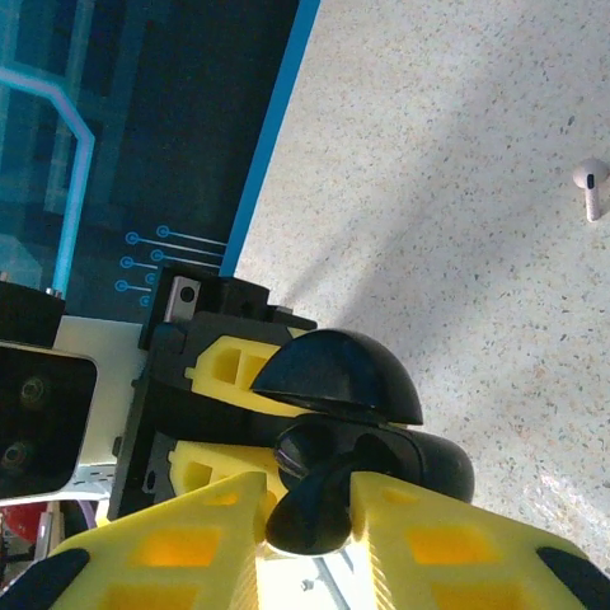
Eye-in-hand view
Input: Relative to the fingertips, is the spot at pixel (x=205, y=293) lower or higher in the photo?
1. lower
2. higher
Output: 2
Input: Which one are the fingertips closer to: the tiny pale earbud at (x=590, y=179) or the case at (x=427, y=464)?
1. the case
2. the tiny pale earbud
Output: 1
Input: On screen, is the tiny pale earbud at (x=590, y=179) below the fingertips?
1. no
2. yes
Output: 1
